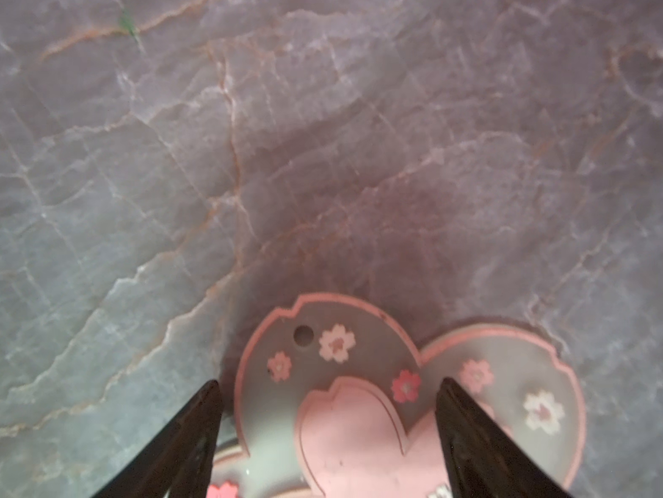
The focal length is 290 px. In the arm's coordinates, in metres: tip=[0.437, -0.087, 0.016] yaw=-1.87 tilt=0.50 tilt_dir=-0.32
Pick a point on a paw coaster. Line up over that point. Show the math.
Paw coaster: at (338, 384)
Where the gripper would land: (322, 392)
Error right in the picture ≈ 0.005 m
Error up in the picture ≈ 0.003 m
Picture right, in the arm's axes = (cos(yaw), sin(yaw)) = (cos(-1.87), sin(-1.87)) = (-0.295, -0.956)
Picture up, in the arm's axes = (-sin(yaw), cos(yaw)) = (0.956, -0.295)
Move = error right × picture right + error up × picture up = 0.005 × (-0.295, -0.956) + 0.003 × (0.956, -0.295) = (0.001, -0.006) m
Goal = tip + move = (0.437, -0.087) + (0.001, -0.006) = (0.438, -0.093) m
Distance to move = √(0.001² + (-0.006)²) = 0.006 m
Lined up before moving (within 0.02 m)? 0.006 < 0.02, so yes
